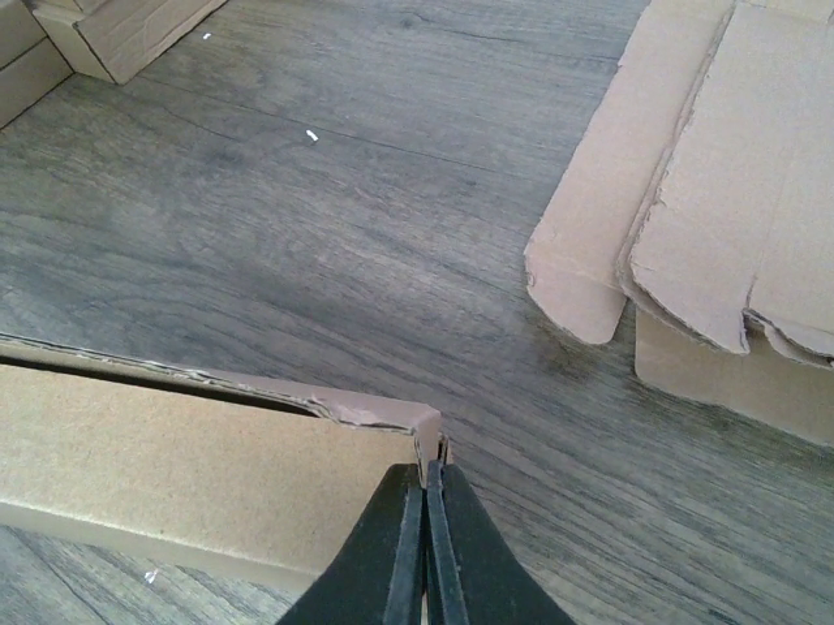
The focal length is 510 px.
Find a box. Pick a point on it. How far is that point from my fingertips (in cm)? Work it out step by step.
Where the fingertips would meet: at (422, 495), depth ≈ 9.5 cm
Box: at (227, 474), depth ≈ 10.2 cm
Forward = object depth - fingertip depth = 10.2 - 9.5 = 0.7 cm
Right of the fingertips ≈ -3.9 cm
Down from the fingertips ≈ -0.2 cm
Total distance = √(forward² + right² + down²) = √(0.7² + (-3.9)² + (-0.2)²) = 4.0 cm
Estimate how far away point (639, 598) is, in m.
0.195
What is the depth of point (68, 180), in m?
0.363
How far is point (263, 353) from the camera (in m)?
0.270
